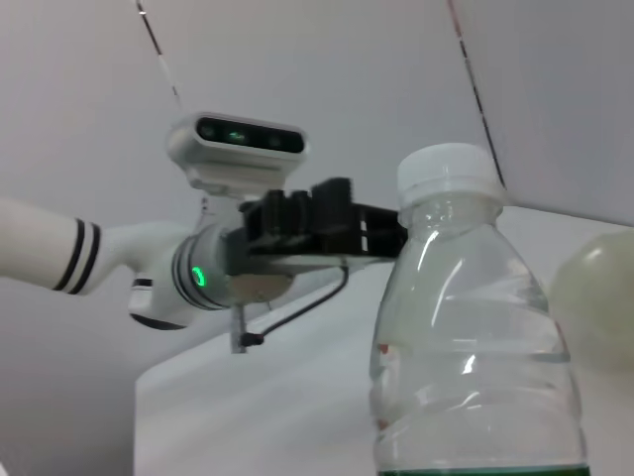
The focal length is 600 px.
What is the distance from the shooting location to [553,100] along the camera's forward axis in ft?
2.38

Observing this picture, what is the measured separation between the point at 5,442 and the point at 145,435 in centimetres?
27.6

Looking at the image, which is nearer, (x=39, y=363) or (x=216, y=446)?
(x=216, y=446)

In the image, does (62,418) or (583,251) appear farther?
(62,418)

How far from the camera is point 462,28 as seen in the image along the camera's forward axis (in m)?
0.84

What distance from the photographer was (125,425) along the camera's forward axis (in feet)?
2.67

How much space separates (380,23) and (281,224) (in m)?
0.62

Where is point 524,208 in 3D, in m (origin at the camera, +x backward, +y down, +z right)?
(-0.875, -0.044, 0.291)

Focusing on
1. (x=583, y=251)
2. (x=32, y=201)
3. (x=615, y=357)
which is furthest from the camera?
(x=32, y=201)

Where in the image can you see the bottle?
(466, 327)

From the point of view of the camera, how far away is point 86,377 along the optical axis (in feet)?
2.60

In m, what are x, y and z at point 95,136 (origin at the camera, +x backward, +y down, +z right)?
(-0.752, -0.128, -0.284)

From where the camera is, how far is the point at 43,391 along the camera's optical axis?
779 millimetres

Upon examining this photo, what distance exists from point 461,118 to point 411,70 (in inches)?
4.12

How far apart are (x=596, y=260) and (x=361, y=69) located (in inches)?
17.01

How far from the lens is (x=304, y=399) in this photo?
58.3 cm

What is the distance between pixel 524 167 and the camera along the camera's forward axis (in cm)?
84.8

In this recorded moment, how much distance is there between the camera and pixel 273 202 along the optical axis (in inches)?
11.21
